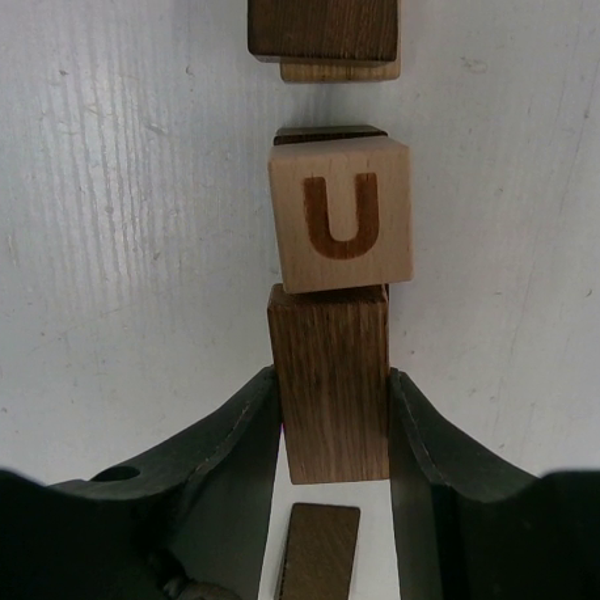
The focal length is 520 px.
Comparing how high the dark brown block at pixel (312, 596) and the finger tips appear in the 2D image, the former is lower.
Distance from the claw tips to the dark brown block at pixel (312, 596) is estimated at 12.2 cm.
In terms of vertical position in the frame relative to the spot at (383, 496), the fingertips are further up.
